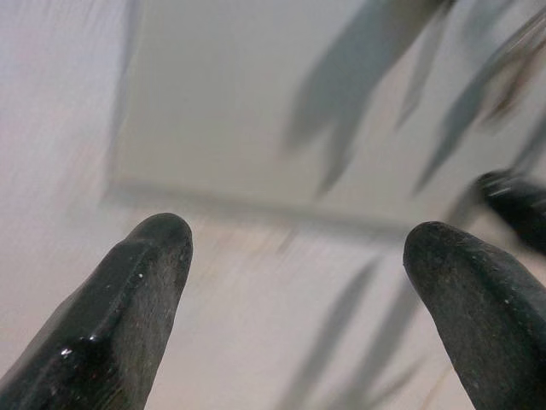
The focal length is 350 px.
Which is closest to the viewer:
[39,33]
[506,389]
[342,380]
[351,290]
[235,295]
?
[506,389]

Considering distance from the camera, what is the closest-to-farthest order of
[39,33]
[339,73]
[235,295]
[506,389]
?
[506,389] → [39,33] → [339,73] → [235,295]

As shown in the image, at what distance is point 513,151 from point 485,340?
0.166m

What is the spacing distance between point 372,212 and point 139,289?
14.8 centimetres

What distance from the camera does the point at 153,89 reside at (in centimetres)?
13.7

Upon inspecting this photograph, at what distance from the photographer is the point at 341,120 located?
16.1 cm

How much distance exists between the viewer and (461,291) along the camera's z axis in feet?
0.246

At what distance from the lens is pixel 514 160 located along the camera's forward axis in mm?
195

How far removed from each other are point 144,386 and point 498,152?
20.4 centimetres

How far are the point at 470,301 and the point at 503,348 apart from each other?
11 millimetres

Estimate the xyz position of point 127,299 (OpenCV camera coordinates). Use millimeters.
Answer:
(-26, 17, 61)

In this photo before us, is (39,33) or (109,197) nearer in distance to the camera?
(39,33)

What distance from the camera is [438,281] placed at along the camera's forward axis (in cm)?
8.5

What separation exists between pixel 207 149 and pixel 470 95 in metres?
0.132

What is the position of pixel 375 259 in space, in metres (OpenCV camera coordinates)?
(0.060, 0.033, 0.206)

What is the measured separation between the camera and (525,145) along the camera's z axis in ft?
0.631

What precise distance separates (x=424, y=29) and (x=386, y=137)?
0.162ft

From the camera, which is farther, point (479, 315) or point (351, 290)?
point (351, 290)

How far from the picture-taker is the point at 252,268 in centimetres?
18.7

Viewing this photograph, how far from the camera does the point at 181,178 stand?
15.5 cm

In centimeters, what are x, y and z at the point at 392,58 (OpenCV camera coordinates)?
(5.2, -6.5, 15.3)

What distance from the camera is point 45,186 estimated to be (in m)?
0.144

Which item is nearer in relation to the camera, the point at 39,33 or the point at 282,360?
the point at 39,33
